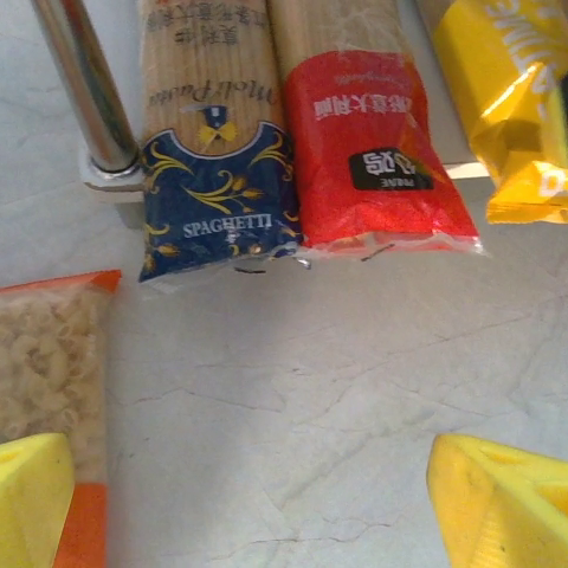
### To give the red pack at 372,155 more sideways clearance from the tan-brown spaghetti pack at 212,142, which way should the red pack at 372,155 be slid in the image, right or left?
right

### With a horizontal ruler's zero at the left edge of the photo, which has the smaller reading, the tan-brown spaghetti pack at 212,142 or the red pack at 372,155?
the tan-brown spaghetti pack

